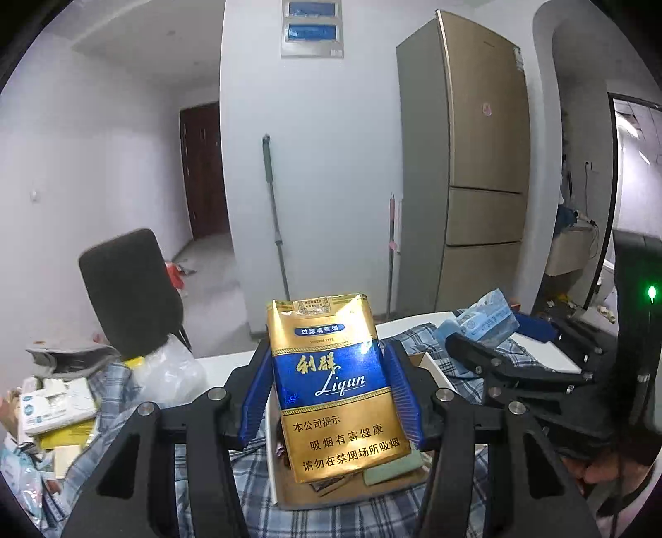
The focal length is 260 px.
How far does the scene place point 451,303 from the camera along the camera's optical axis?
44.11 inches

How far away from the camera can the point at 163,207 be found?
2636mm

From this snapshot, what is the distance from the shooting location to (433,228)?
1.07 m

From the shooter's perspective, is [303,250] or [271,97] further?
[303,250]

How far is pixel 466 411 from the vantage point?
61 millimetres

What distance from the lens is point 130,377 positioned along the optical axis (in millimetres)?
309

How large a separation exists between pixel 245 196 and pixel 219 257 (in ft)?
6.70

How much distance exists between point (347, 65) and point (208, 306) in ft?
6.70

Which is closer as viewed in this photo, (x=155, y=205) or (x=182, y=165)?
(x=155, y=205)

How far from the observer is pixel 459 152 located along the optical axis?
805mm

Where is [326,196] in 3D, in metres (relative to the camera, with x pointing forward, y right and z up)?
(1.281, -0.023, 0.433)

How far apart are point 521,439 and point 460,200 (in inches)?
40.85

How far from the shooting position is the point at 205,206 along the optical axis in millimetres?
3503

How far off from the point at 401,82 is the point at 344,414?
4.906 ft

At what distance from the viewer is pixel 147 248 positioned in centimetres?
76.7

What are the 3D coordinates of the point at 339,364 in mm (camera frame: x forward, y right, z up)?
(104, 4, -36)

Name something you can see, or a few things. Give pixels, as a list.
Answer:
- clear plastic bag (170, 372)

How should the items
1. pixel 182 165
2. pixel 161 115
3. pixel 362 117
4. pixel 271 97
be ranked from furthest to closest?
pixel 182 165 > pixel 161 115 > pixel 362 117 > pixel 271 97
